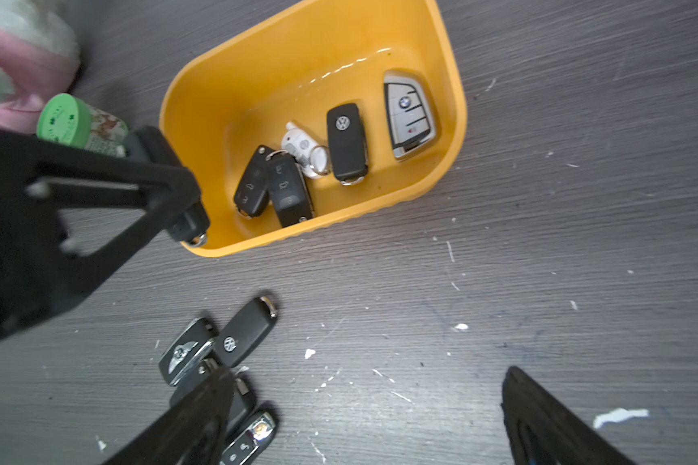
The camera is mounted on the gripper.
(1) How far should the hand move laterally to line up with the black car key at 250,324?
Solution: Left: 4.6 inches
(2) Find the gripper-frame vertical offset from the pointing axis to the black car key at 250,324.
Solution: Down: 4.1 inches
